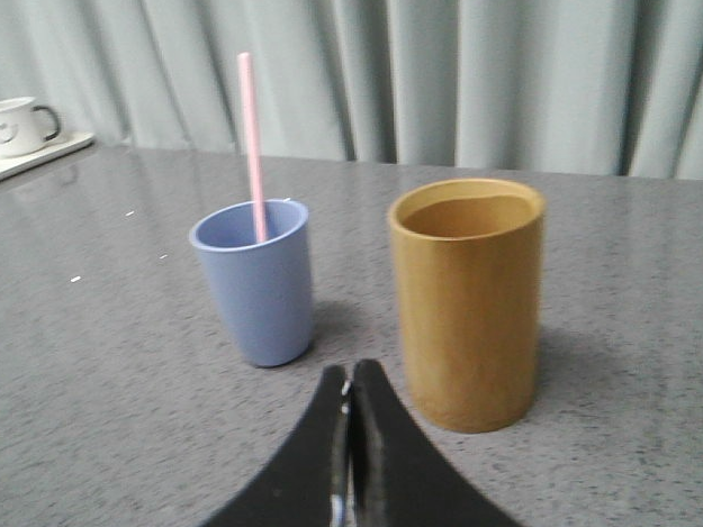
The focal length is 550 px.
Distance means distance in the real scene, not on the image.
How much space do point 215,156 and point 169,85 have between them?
0.434ft

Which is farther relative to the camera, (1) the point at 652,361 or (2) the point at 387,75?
(2) the point at 387,75

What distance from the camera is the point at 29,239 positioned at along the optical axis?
67.7cm

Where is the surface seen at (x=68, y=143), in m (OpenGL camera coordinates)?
(-0.519, 0.221, -1.018)

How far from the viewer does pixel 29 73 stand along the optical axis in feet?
3.464

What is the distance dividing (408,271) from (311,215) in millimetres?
358

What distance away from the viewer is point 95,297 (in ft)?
1.742

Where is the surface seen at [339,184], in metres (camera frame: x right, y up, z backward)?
(-0.016, 0.100, -0.703)

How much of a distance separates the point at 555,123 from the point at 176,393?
0.501 m

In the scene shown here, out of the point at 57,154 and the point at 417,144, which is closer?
the point at 417,144

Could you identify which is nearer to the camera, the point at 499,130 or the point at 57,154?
the point at 499,130

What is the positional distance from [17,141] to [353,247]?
2.545 ft

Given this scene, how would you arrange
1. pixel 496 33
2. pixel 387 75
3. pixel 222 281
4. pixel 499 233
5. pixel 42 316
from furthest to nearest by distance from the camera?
pixel 387 75 → pixel 496 33 → pixel 42 316 → pixel 222 281 → pixel 499 233

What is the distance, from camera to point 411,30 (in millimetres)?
664

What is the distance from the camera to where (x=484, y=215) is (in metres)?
0.331

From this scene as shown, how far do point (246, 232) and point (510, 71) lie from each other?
15.98 inches

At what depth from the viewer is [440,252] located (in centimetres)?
27.0

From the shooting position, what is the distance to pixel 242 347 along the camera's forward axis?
1.310ft

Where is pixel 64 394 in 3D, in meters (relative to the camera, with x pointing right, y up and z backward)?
(-0.208, -0.095, -0.407)

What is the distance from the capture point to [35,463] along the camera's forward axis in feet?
1.151

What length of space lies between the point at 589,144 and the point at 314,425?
0.614 m

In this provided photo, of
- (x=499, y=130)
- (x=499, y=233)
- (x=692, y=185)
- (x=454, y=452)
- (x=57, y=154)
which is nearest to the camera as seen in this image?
(x=499, y=233)

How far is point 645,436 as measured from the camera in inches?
12.19
